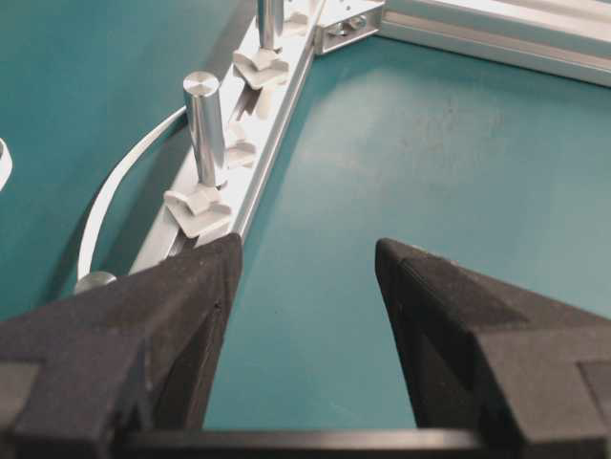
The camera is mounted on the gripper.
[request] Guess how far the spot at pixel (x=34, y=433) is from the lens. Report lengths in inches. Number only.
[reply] 2.6
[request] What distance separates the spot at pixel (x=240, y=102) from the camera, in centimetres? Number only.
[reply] 25.1
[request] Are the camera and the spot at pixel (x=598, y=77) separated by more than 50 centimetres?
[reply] no
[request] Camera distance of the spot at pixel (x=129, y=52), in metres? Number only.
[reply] 0.301
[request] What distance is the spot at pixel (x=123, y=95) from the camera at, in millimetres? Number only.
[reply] 285
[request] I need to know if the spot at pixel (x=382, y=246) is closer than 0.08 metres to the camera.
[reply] no
